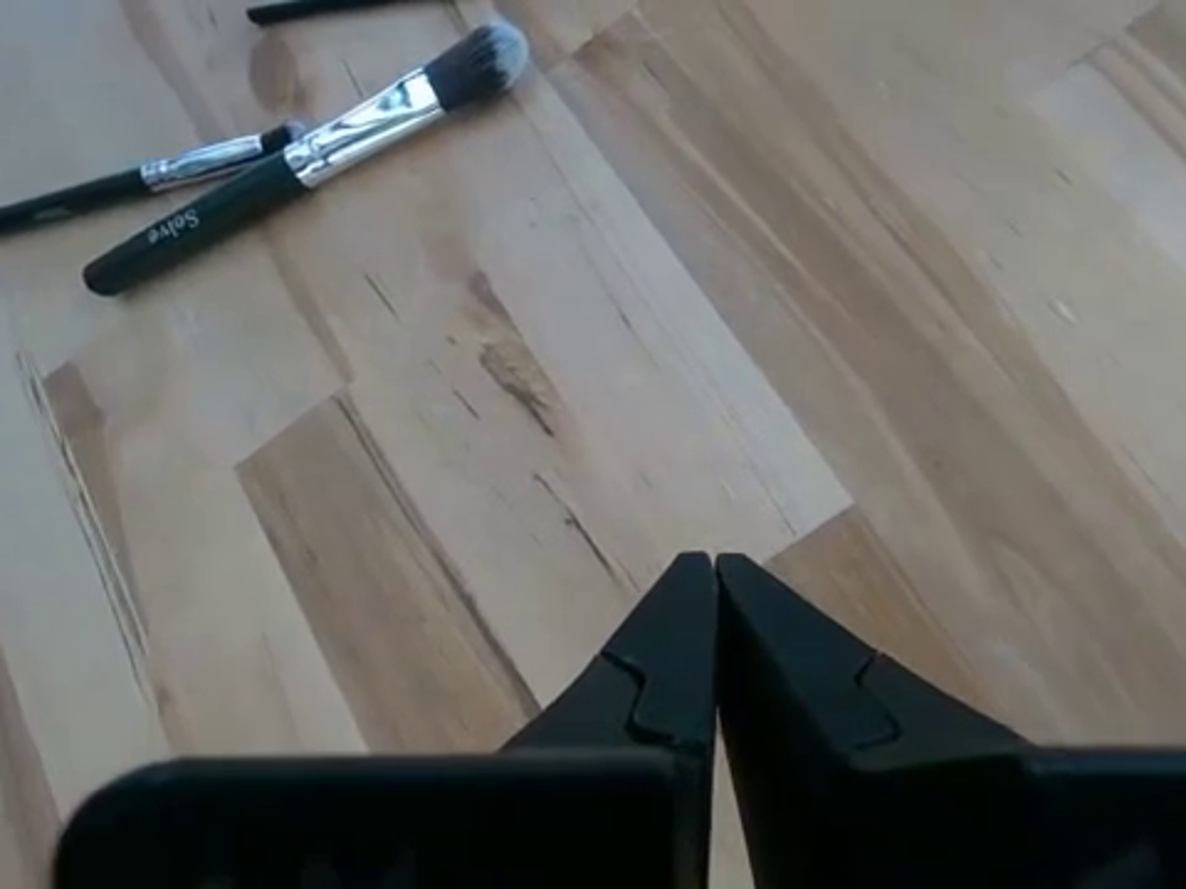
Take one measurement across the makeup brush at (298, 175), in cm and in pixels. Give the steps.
True size ≈ 14.5 cm
Edge pixels: (101, 295), (524, 39)
Apparent size = √((524 - 101)² + (295 - 39)²) = 494 px
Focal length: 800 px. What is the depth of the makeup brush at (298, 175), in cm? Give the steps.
Depth = focal length · true size / apparent size = 800 · 14.5 / 494 = 23.5 cm
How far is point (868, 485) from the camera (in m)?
0.18
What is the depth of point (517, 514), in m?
0.20
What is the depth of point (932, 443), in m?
0.18
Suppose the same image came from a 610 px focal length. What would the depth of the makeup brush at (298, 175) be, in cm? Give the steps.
Depth = focal length · true size / apparent size = 610 · 14.5 / 494 = 17.9 cm
